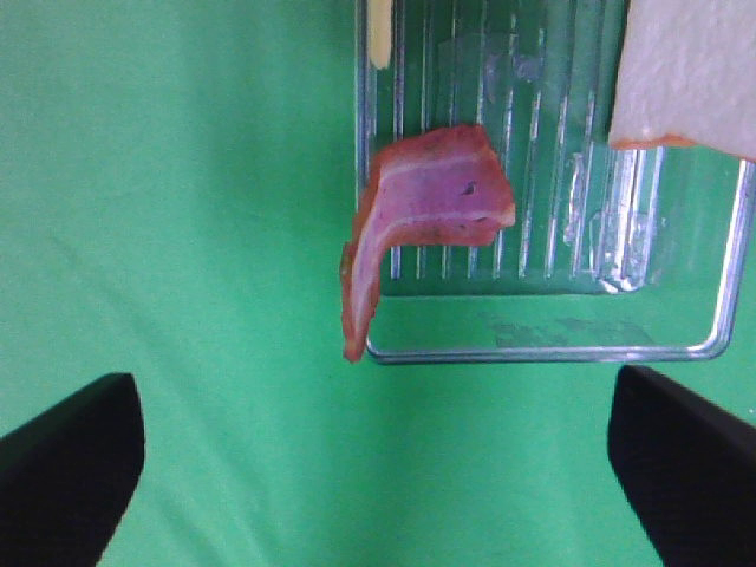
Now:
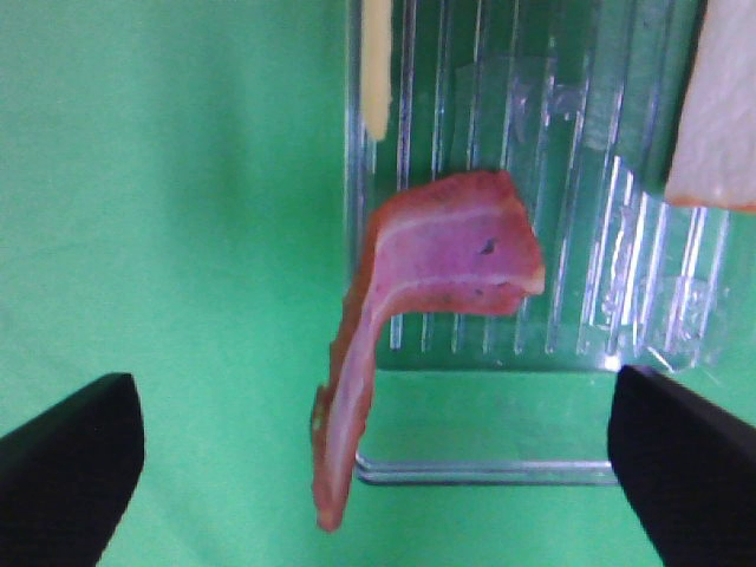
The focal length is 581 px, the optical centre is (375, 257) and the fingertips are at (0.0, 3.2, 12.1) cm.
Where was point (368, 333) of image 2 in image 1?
[375, 245]
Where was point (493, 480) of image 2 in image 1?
[477, 359]
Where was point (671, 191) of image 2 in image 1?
[613, 137]
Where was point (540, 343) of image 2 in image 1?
[514, 270]
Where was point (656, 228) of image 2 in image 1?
[604, 171]
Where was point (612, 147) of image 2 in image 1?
[564, 105]
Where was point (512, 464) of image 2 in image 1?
[491, 350]
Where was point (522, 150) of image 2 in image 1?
[493, 109]
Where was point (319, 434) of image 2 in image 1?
[346, 277]
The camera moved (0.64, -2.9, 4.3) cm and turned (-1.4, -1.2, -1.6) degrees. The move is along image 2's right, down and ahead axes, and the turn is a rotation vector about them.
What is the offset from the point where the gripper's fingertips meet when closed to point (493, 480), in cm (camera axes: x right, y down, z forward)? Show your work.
Same point in image 1: (477, 359)
Lens distortion: small
Without the rotation = (477, 359) rotated by (1.4, 1.2, 1.6) degrees = (486, 348)
Shift in y = 348 - 480 = -132 px
Pixels from centre = 348 - 257 = 91 px
Depth = (focal length * move down - pixels from centre * move ahead) / shift = (581 * (-2.9) - 91 * 4.3) / (-132) = (-1684.9 - 391.3) / (-132) = -2076.2 / (-132) = 15.7 cm
Right of the camera = (x - centre x) * depth / focal length = (493 - 375) * 15.7 / 581 = 3.2 cm
Down from the camera = (y - centre y) * depth / focal length = (480 - 257) * 15.7 / 581 = 6.0 cm
Offset = (right, down, depth) - fingertips = (3.2, 6.0, 15.7) - (0.0, 3.2, 12.1) = (3.2, 2.8, 3.6) cm
Would closing now pinch that exact spot? no
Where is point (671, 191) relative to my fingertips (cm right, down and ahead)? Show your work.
Same point in image 1: (613, 137)
Lens distortion: small
Without the rotation = (613, 137) rotated by (1.4, 1.2, 1.6) degrees = (632, 128)
Shift in y = 128 - 191 = -63 px
Pixels from centre = 128 - 257 = -129 px
Depth = (focal length * move down - pixels from centre * move ahead) / shift = (581 * (-2.9) - (-129) * 4.3) / (-63) = (-1684.9 - (-554.7)) / (-63) = -1130.2 / (-63) = 17.9 cm
Right of the camera = (x - centre x) * depth / focal length = (671 - 375) * 17.9 / 581 = 9.1 cm
Down from the camera = (y - centre y) * depth / focal length = (191 - 257) * 17.9 / 581 = -2.0 cm
Offset = (right, down, depth) - fingertips = (9.1, -2.0, 17.9) - (0.0, 3.2, 12.1) = (9.1, -5.2, 5.8) cm
Would closing now pinch that exact spot? no
